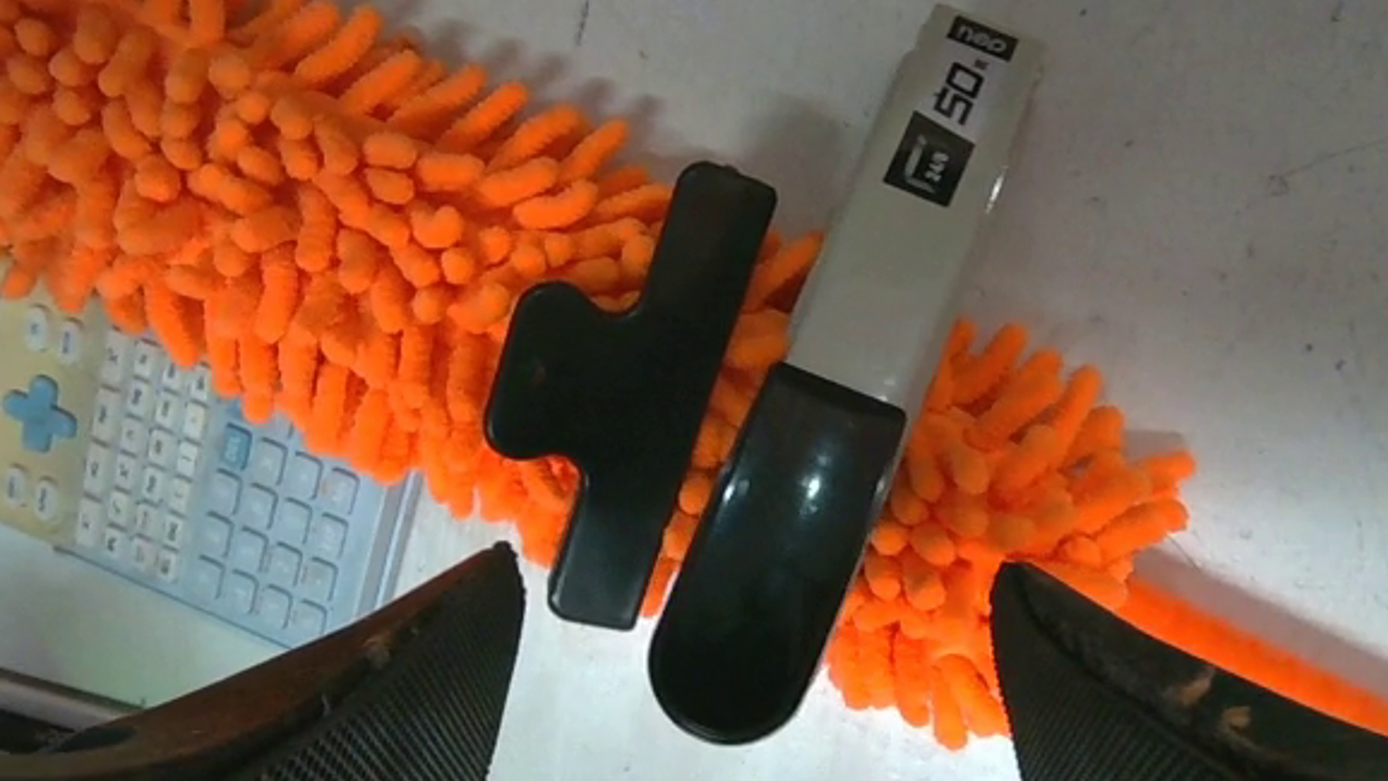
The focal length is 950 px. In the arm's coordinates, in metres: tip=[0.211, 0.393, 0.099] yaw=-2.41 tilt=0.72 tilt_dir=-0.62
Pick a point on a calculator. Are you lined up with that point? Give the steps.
Calculator: pixel (140, 469)
Spot straight below the gripper: (766, 563)
Gap right in the picture: about -0.184 m
Gap up in the picture: about -0.004 m
Picture right, in the arm's axes = (cos(yaw), sin(yaw)) = (cos(-2.41), sin(-2.41)) = (-0.744, -0.668)
Picture up, in the arm's axes = (-sin(yaw), cos(yaw)) = (0.668, -0.744)
Move = gap right * picture right + gap up * picture up = -0.184 * (-0.744, -0.668) + (-0.004) * (0.668, -0.744) = (0.134, 0.126) m
Target = tip + move = (0.211, 0.393) + (0.134, 0.126) = (0.345, 0.519) m
Distance to move = sqrt(0.134^2 + 0.126^2) = 0.184 m
Lined up (within 0.02 m)? 0.184 >= 0.02, so no
